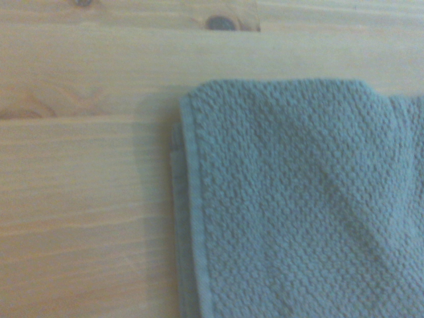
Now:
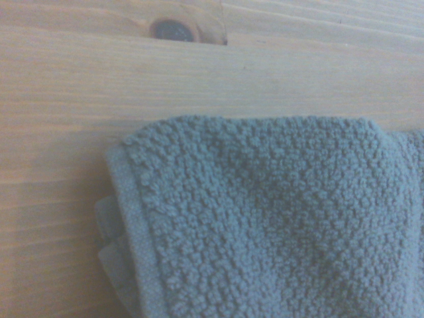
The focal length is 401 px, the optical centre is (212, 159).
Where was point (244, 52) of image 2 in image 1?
[273, 36]
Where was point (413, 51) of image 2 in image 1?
[423, 28]
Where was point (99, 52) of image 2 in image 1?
[173, 41]
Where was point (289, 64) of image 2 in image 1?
[309, 43]
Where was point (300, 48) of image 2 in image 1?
[319, 31]
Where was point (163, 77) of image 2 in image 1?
[215, 56]
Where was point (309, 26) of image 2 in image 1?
[327, 13]
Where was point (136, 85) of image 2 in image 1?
[197, 61]
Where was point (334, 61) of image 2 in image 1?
[349, 39]
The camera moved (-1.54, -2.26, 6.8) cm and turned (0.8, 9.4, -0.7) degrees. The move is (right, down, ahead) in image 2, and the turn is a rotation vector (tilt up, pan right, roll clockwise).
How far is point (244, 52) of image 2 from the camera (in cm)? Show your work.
Match in image 1: (273, 36)
Lens distortion: small
With the camera's turn undone = (273, 36) rotated by (-0.8, -9.4, 0.7) degrees = (208, 44)
Parallax in x = 208 - 244 = -36 px
Pixels from centre = 208 - 212 = -4 px
Depth = (focal length * move right - pixels from centre * move ahead) / parallax = (401 * (-1.54) - (-4) * 6.8) / (-36) = (-617.54 - (-27.2)) / (-36) = -590.34 / (-36) = 16.4 cm
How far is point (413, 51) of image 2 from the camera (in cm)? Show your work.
Match in image 1: (423, 28)
Lens distortion: small
With the camera's turn undone = (423, 28) rotated by (-0.8, -9.4, 0.7) degrees = (346, 45)
Parallax in x = 346 - 413 = -67 px
Pixels from centre = 346 - 212 = 134 px
Depth = (focal length * move right - pixels from centre * move ahead) / parallax = (401 * (-1.54) - 134 * 6.8) / (-67) = (-617.54 - 911.2) / (-67) = -1528.74 / (-67) = 22.8 cm
